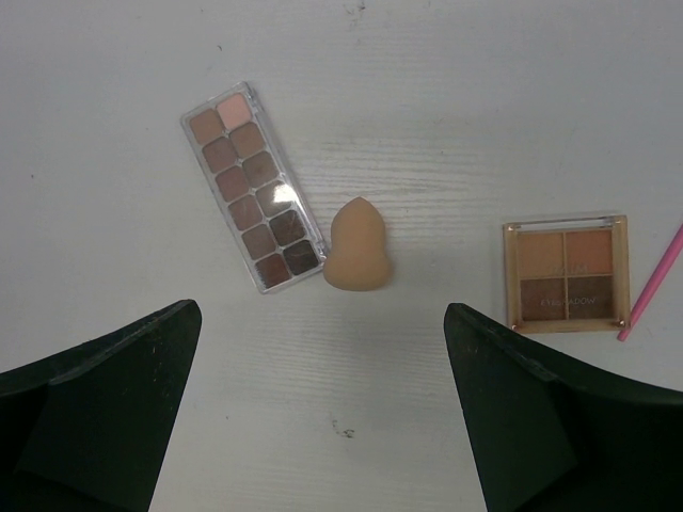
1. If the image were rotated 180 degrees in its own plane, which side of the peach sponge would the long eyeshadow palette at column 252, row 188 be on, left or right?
right
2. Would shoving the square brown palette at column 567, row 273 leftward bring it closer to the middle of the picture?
yes
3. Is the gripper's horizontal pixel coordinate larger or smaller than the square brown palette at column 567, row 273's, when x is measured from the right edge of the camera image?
larger
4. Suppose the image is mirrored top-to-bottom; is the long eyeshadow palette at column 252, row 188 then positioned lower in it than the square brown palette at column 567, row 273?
yes
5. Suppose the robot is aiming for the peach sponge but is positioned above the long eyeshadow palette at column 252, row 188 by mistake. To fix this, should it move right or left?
right
